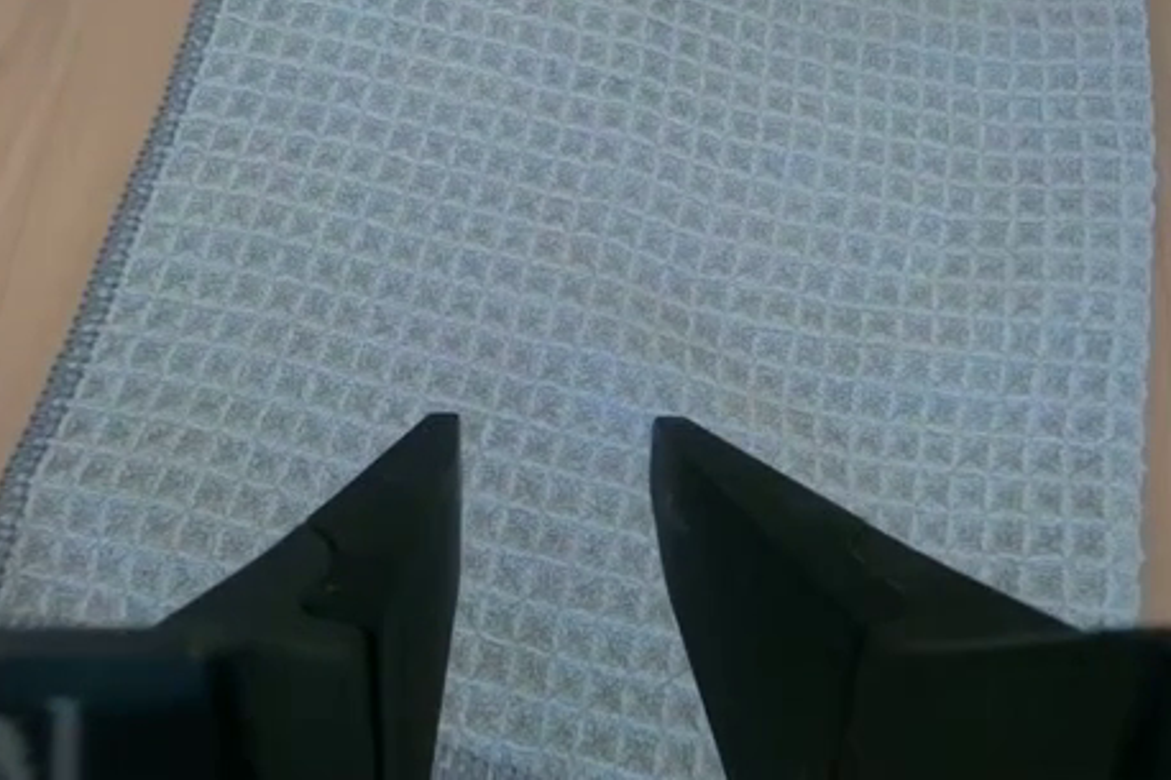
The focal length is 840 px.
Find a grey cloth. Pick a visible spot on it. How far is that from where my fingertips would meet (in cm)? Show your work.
Where the fingertips would meet: at (574, 459), depth: about 10.9 cm
Grey cloth: at (645, 139), depth: about 17.4 cm
Ahead = object depth - fingertip depth = 17.4 - 10.9 = 6.5 cm
Right of the fingertips: about 2.1 cm
Down from the fingertips: about -5.6 cm
Total distance = sqrt(ahead^2 + right^2 + down^2) = sqrt(6.5^2 + 2.1^2 + (-5.6)^2) = 8.8 cm
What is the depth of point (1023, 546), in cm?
15.3
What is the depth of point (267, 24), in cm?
18.0
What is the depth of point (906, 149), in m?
0.175
